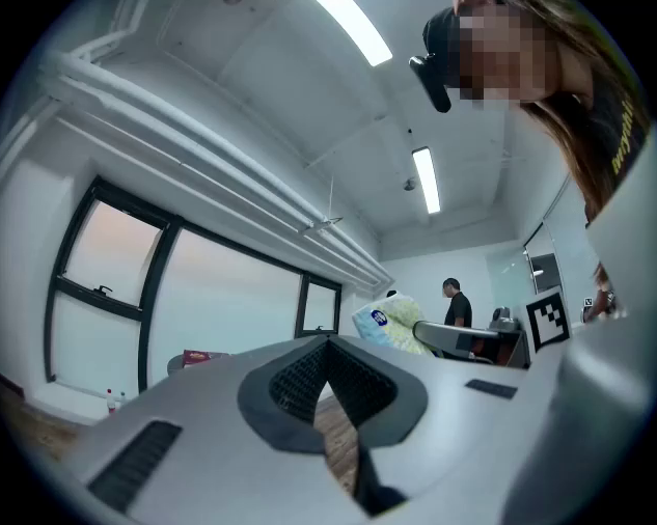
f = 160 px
Q: Is the packet at (x=394, y=321) at less than 0.3 m from the camera?
A: Yes
Q: Measure the straight-line distance from the packet at (x=394, y=321) to point (x=301, y=307). I need it in meters. Leave out the unit.
A: 2.02
Q: how far away is point (x=245, y=140) from the camera in this shot
I need it in meters. Leave out the unit.
A: 1.28
Q: What's the depth of point (x=439, y=247) in this frame, in meters? Leave out the unit.
A: 2.94
Q: Quick one: how much further out is point (x=439, y=268) than point (x=301, y=307), in meters? Leave out the unit.
A: 0.74
Q: What is the distance between the camera and point (x=318, y=235), in meters? Leave out the unit.
A: 1.67
Q: camera to point (x=417, y=160) distance pls
I need it in meters. Leave out the unit.
A: 1.46
Q: Distance of point (x=316, y=164) from camera < 3 m?
A: Yes
